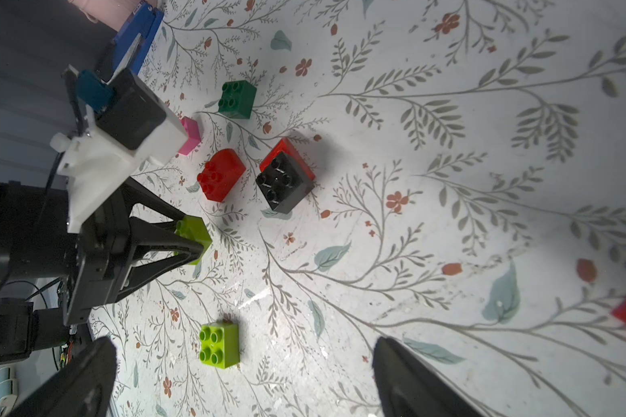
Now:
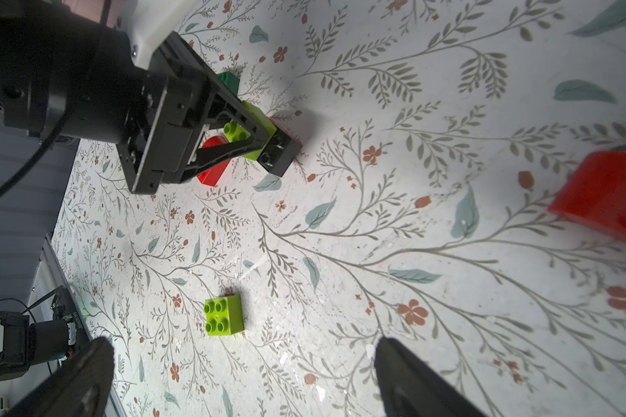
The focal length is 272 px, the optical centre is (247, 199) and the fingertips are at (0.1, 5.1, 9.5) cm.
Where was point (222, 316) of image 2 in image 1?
[217, 347]
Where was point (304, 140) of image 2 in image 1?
[321, 169]
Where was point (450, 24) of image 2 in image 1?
[510, 61]
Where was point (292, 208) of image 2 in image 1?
[301, 243]
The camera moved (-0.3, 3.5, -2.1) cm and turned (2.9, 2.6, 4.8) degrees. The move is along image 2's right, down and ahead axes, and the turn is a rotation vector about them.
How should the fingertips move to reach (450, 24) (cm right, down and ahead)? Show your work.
Same point in image 1: (510, 61)
Lens distortion: small, but non-square pixels can throw off triangulation
Depth ≈ 18.9 cm
Right of the camera ≈ 14.2 cm
Down from the camera ≈ -11.4 cm
From the fingertips = (right, down, depth) − fingertips = (14.2, -11.4, 18.9) − (0.1, 5.1, 9.5) = (14.1, -16.5, 9.4) cm
Would the fingertips close on that exact spot? no
